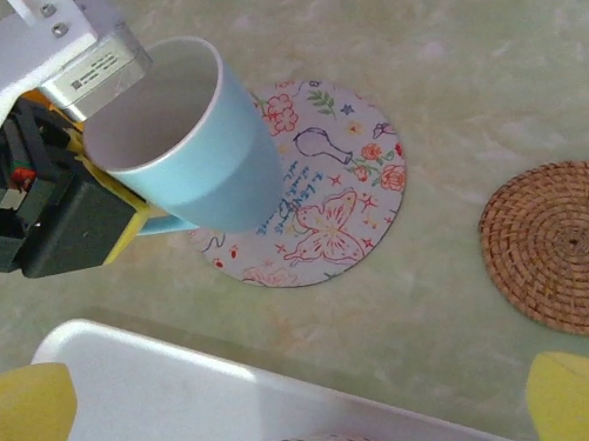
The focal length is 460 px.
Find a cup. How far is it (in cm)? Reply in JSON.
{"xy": [195, 142], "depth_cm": 20.8}
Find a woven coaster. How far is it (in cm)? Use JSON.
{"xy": [576, 248], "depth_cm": 26.6}
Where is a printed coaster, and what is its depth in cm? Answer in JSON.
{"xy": [323, 201], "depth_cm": 33.2}
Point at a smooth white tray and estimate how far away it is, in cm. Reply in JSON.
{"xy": [172, 400], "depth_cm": 30.4}
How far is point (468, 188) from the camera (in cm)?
30.5
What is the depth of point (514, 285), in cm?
26.9
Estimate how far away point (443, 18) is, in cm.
36.9
